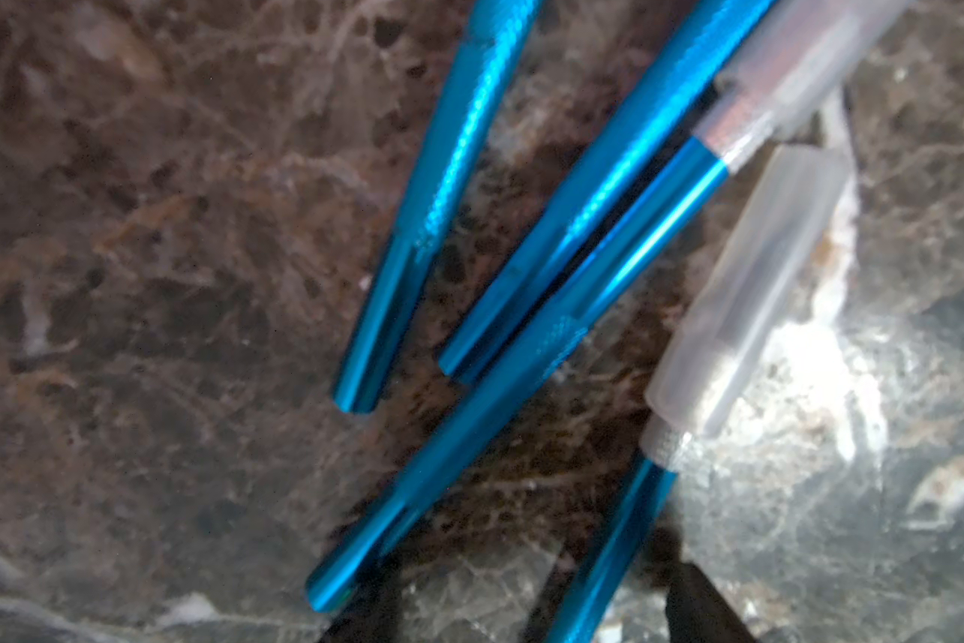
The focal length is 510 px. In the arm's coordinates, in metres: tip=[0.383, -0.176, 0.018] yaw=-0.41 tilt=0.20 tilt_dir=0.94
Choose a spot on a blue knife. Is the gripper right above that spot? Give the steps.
Blue knife: pixel (577, 616)
Spot straight below the gripper: (532, 576)
Error right in the image ≈ 0.008 m
Error up in the image ≈ -0.003 m
Image right, in the arm's axes = (cos(yaw), sin(yaw)) = (cos(-0.41), sin(-0.41)) = (0.917, -0.399)
Image up, in the arm's axes = (-sin(yaw), cos(yaw)) = (0.399, 0.917)
Move = error right * image right + error up * image up = 0.008 * (0.917, -0.399) + (-0.003) * (0.399, 0.917) = (0.006, -0.006) m
New position = tip + move = (0.383, -0.176) + (0.006, -0.006) = (0.389, -0.182) m
Distance to move = sqrt(0.006^2 + (-0.006)^2) = 0.008 m
Lined up (within 0.02 m)? 0.008 < 0.02, so yes
